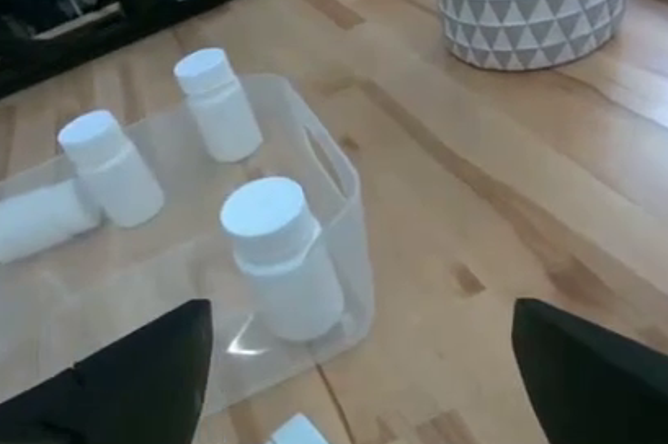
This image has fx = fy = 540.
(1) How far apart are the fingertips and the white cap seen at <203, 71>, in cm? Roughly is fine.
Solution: 28 cm away.
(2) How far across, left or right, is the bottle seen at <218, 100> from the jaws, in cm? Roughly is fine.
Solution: Estimate: 8 cm to the left.
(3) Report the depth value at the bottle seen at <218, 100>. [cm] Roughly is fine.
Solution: It's about 35 cm away.
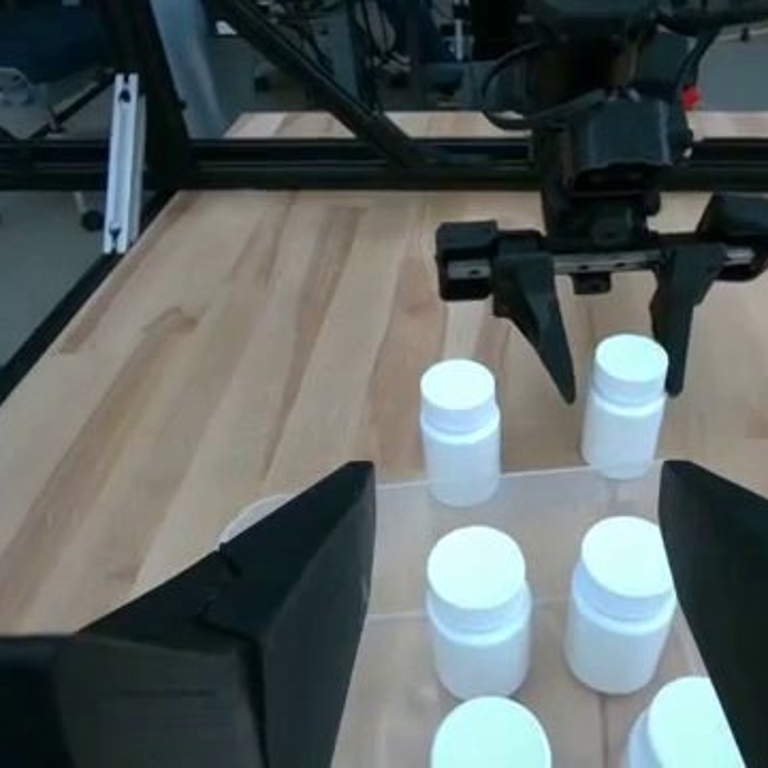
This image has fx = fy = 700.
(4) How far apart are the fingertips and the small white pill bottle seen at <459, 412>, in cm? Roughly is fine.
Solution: 22 cm away.
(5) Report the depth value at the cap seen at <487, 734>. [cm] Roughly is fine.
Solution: It's about 21 cm away.
